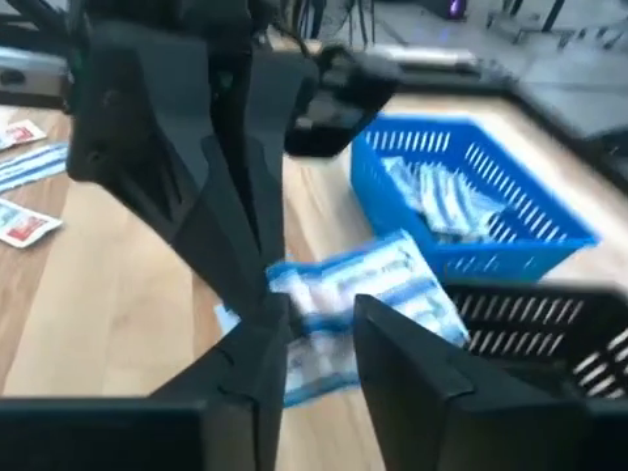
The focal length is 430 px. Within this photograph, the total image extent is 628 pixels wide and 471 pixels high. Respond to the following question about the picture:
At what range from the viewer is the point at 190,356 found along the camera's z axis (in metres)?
0.213

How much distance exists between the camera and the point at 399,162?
13.45 inches

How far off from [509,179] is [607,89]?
350.2 cm

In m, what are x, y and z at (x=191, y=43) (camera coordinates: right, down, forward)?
(-0.033, -0.052, 0.114)

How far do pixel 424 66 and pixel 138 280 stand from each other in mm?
469

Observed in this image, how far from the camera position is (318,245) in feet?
0.969

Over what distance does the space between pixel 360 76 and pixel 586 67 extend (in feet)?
13.344

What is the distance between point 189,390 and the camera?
59 mm

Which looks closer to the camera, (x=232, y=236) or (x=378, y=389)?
(x=378, y=389)

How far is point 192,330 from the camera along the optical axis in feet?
0.741

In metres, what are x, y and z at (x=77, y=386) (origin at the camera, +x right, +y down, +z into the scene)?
(-0.111, 0.071, 0.191)

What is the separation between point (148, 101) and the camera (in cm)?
10.6

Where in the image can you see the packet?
(395, 278)

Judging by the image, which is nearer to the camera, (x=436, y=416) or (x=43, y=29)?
(x=436, y=416)

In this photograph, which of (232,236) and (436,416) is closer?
(436,416)

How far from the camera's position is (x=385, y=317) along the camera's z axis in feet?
0.299

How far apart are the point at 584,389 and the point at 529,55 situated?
3900mm

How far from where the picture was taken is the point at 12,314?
0.695 feet
